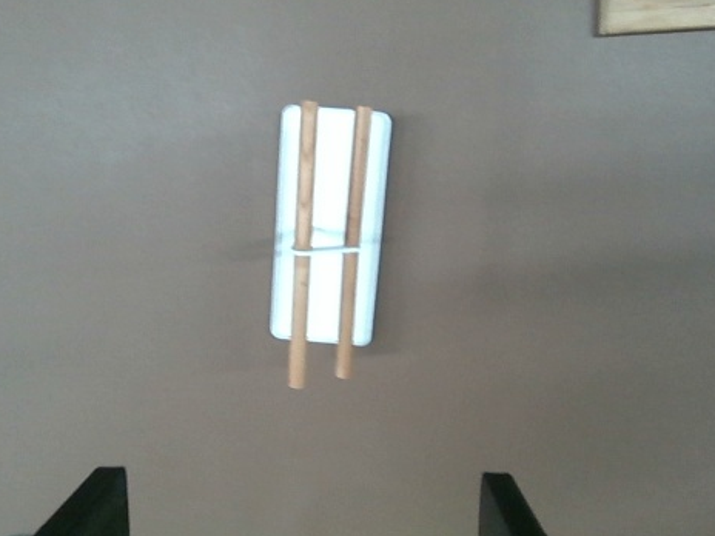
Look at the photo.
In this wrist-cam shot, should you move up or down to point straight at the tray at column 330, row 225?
Move the hand up.
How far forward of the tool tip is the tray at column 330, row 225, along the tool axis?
About 0.415m.
